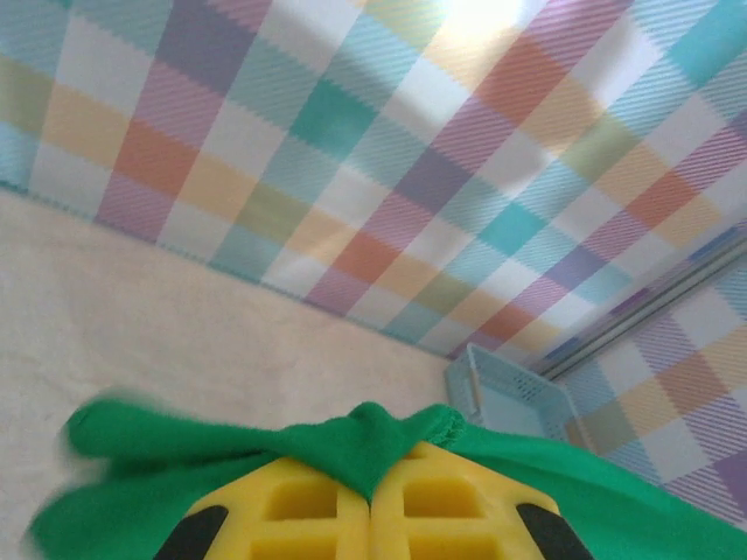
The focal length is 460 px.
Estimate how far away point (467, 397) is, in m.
0.81
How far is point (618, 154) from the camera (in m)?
0.68
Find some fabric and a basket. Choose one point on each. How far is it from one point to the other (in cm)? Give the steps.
Fabric: pixel (449, 174), depth ~ 67.4 cm
Basket: pixel (498, 396), depth ~ 95.6 cm
Offset across the image ~ 42.6 cm
Depth offset = 95.6 - 67.4 = 28.2 cm
Distance = sqrt(offset across the image**2 + depth offset**2) = sqrt(42.6**2 + 28.2**2) = 51.1 cm
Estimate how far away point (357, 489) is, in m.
0.07
